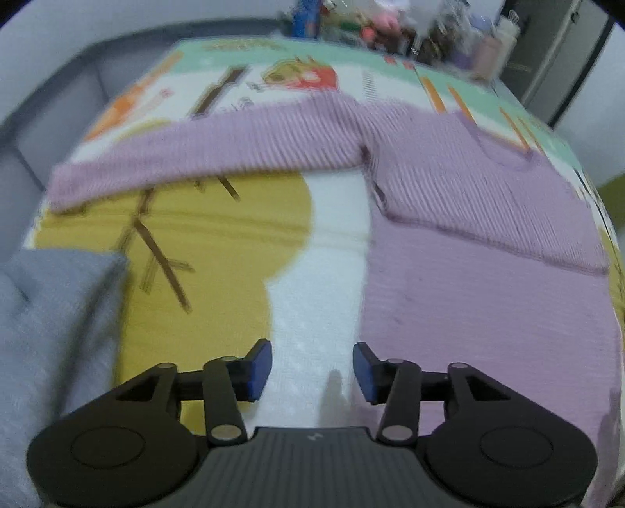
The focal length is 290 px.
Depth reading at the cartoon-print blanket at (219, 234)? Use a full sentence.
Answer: The camera sees the cartoon-print blanket at (219, 234) at a depth of 25.5 centimeters.
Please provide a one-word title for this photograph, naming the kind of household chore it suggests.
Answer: Laundry
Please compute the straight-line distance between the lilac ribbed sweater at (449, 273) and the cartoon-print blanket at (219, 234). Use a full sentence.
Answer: The actual distance between the lilac ribbed sweater at (449, 273) and the cartoon-print blanket at (219, 234) is close to 21.8 centimeters.
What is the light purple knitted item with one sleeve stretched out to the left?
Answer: It is a ribbed sweater.
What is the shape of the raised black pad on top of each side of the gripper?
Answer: Round and disc-like
